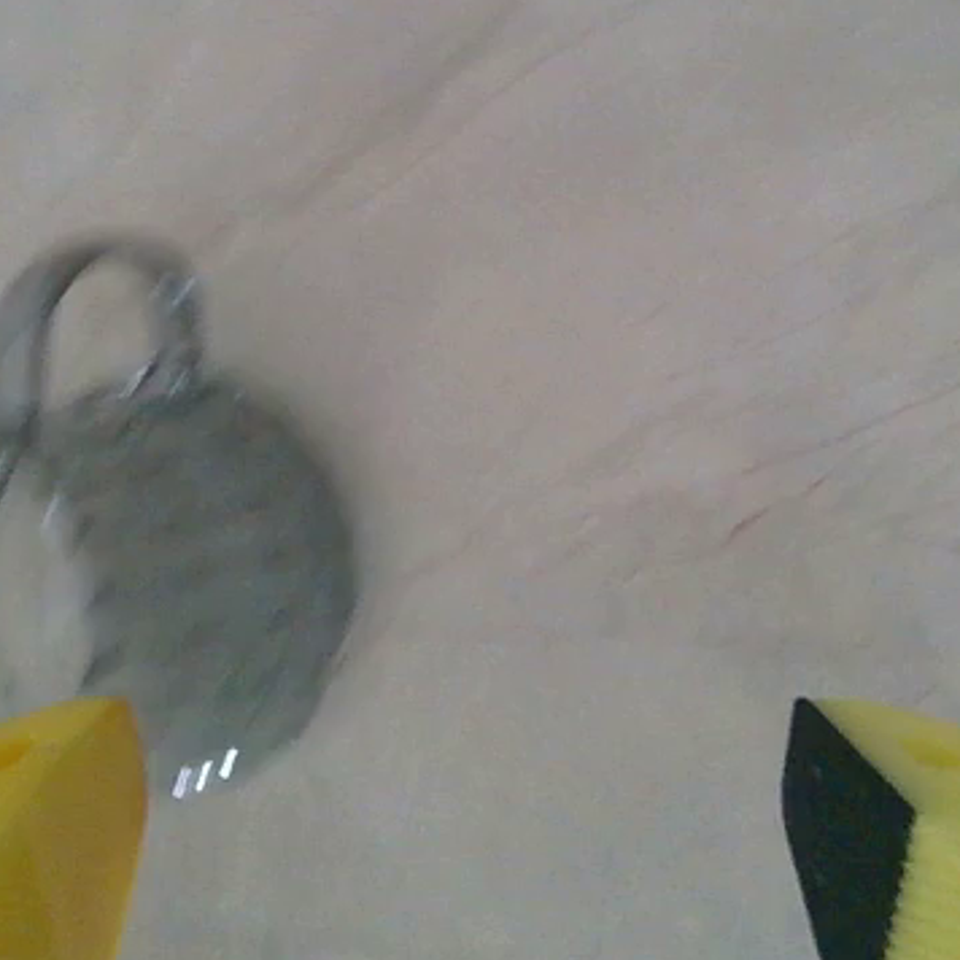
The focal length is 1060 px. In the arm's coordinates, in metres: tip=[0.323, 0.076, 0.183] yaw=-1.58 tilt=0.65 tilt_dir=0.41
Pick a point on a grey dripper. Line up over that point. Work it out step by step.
Grey dripper: pixel (111, 567)
Going straight down, the gripper lands at: (675, 585)
Error right in the picture ≈ -0.101 m
Error up in the picture ≈ 0.009 m
Picture right, in the arm's axes = (cos(yaw), sin(yaw)) = (cos(-1.58), sin(-1.58)) = (-0.009, -1.000)
Picture up, in the arm's axes = (-sin(yaw), cos(yaw)) = (1.000, -0.009)
Move = error right × picture right + error up × picture up = -0.101 × (-0.009, -1.000) + 0.009 × (1.000, -0.009) = (0.010, 0.101) m
Goal = tip + move = (0.323, 0.076) + (0.010, 0.101) = (0.333, 0.177) m
Distance to move = √(0.010² + 0.101²) = 0.101 m
Lined up before the move (within 0.02 m)? 0.101 ≥ 0.02, so no
